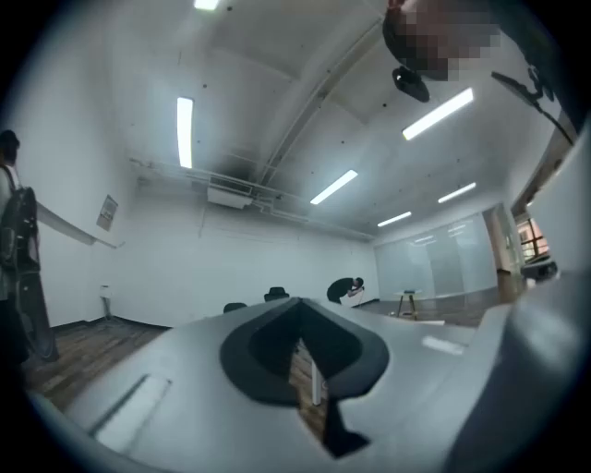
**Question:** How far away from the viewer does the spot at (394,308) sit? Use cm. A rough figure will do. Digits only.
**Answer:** 330

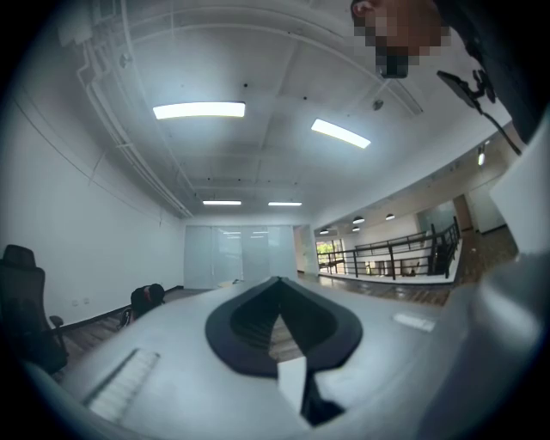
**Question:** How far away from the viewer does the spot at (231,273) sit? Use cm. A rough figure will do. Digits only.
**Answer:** 398

